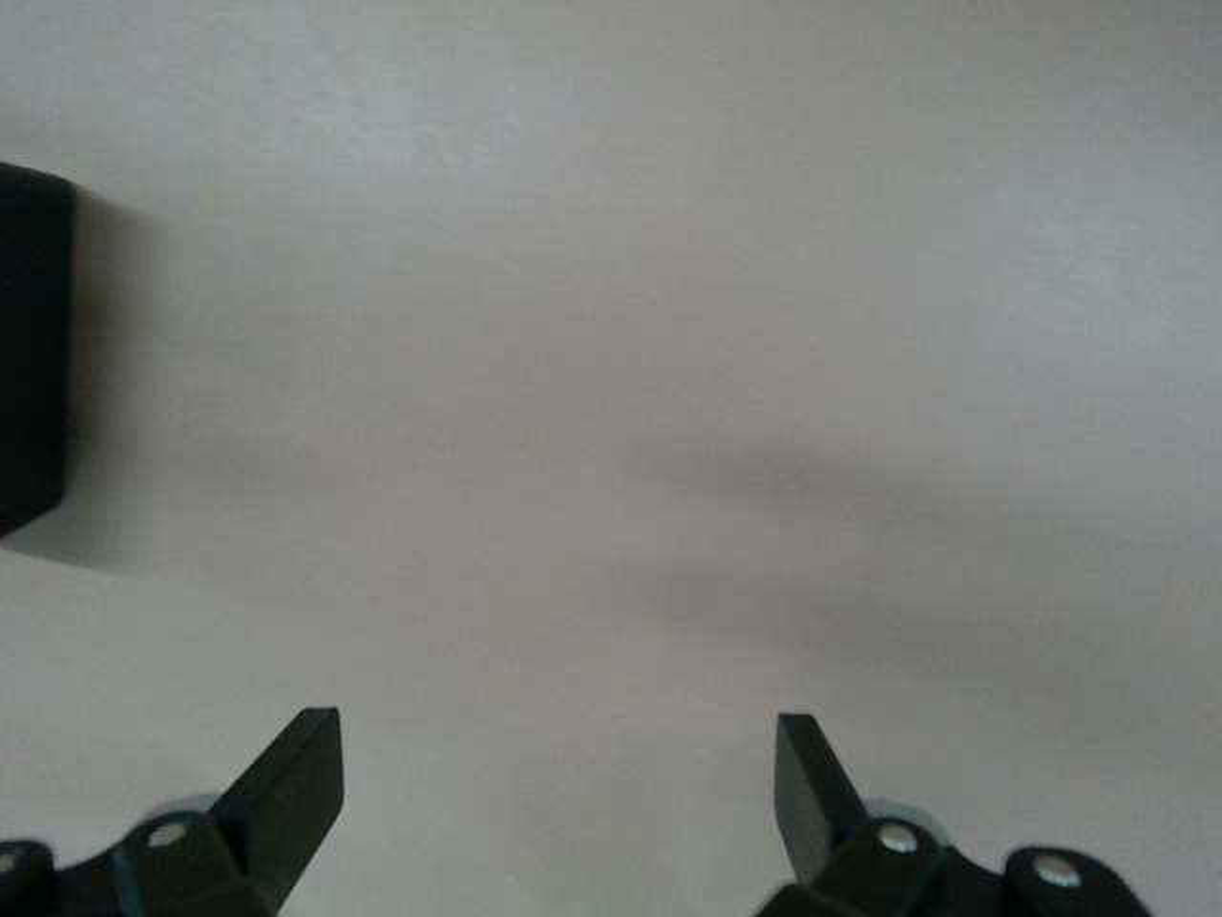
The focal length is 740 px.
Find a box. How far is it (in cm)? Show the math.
Pixel: (29, 344)
Edges: (38, 172), (38, 518)
Apparent span = 518 - 172 = 346 px
Actual span ~ 21.7 cm
Depth = focal length * actual span / apparent span = 740 * 21.7 / 346 = 46.4 cm
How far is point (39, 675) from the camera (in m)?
0.542
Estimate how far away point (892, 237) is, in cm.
44.7
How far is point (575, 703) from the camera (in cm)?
53.6
